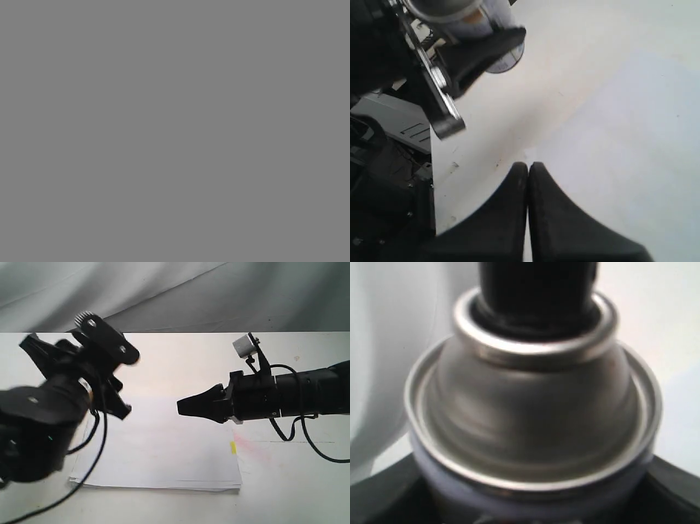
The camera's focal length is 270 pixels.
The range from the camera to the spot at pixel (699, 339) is 0.29 metres.
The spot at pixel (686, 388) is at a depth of 0.28 metres.
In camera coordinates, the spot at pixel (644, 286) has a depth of 0.37 metres.
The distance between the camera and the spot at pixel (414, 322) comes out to 0.75 metres.
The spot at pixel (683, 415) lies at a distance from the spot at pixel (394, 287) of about 0.68 metres.
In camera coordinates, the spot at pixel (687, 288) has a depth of 0.32 metres.
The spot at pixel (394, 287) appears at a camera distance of 0.67 metres.
